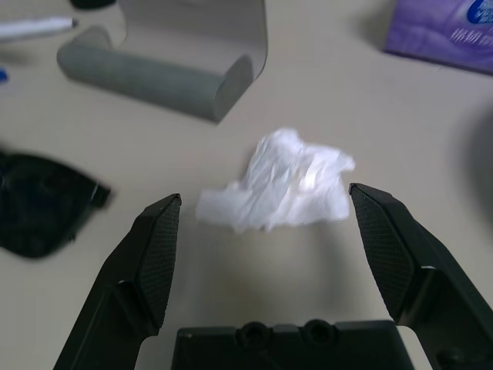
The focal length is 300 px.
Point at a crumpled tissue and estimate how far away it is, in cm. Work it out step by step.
Location: (278, 189)
Opposite edges: (272, 132), (277, 226)
Size in pixels = √((277 − 272)² + (226 − 132)²) = 94 px
Real size ≈ 5.7 cm
Distance = focal length × real size / size in pixels = 300 × 5.7 / 94 = 18.2 cm
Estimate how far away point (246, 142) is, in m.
0.22
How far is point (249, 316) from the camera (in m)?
0.15
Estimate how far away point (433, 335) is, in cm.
7.5
